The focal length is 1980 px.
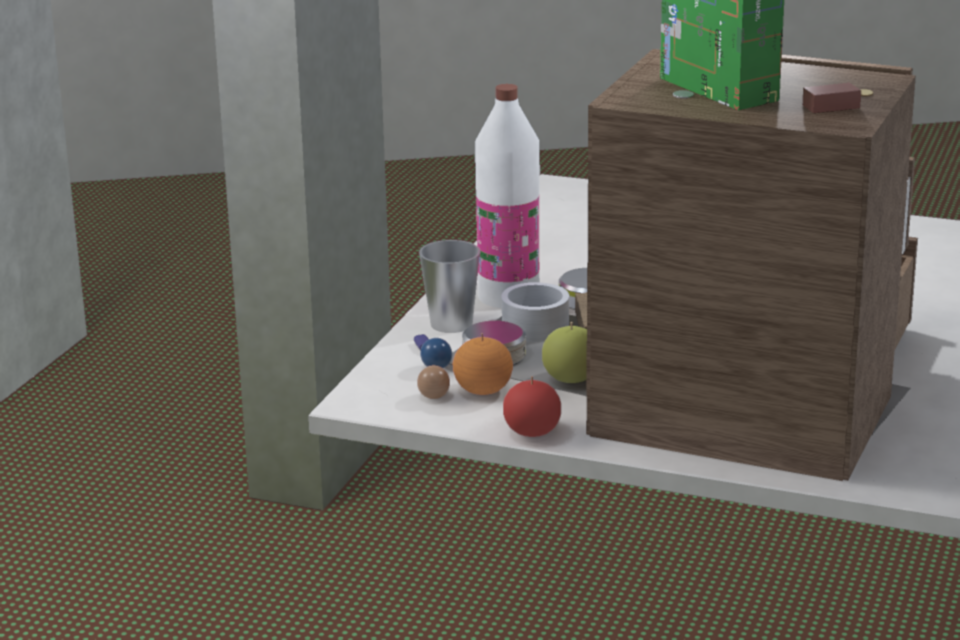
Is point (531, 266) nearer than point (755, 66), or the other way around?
point (755, 66)

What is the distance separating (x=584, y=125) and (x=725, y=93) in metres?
3.683

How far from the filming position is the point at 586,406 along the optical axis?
7.950ft

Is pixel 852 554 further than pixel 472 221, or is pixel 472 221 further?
pixel 472 221

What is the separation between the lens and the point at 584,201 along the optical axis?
3.169 metres

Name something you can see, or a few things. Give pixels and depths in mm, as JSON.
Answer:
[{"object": "bottle", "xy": [507, 199], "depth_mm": 2721}]

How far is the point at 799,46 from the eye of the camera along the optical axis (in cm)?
592.5

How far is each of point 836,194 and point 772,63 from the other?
173 millimetres

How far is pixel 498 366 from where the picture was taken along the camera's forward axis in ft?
8.231

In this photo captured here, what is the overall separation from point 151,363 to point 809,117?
8.807 feet

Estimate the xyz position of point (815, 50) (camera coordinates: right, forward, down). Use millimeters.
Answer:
(1006, 5938, -808)

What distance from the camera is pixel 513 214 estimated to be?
2.731 meters

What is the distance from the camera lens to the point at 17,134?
4.370 meters

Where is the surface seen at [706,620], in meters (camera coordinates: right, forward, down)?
(0.411, 3.598, 0.546)

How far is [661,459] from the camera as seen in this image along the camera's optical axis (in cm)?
238.0

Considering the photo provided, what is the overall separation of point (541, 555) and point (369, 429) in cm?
139.3

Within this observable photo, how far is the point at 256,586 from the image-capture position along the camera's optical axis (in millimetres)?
3729
